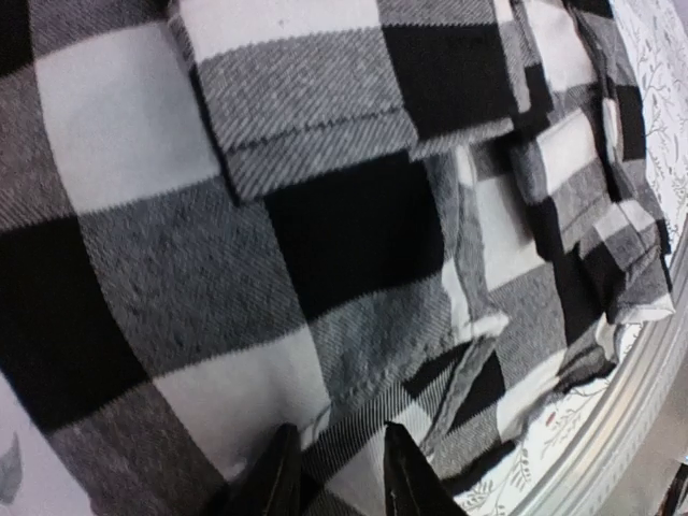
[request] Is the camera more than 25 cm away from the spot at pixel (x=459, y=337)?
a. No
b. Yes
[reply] a
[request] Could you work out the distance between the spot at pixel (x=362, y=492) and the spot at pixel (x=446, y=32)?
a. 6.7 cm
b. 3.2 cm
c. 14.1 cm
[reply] c
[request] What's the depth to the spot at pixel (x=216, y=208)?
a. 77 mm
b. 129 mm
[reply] a
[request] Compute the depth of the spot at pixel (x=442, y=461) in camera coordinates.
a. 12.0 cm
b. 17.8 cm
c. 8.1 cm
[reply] a
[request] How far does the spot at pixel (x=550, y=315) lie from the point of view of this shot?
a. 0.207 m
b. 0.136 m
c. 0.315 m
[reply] b
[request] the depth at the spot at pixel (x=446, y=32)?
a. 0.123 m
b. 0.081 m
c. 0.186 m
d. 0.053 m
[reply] b
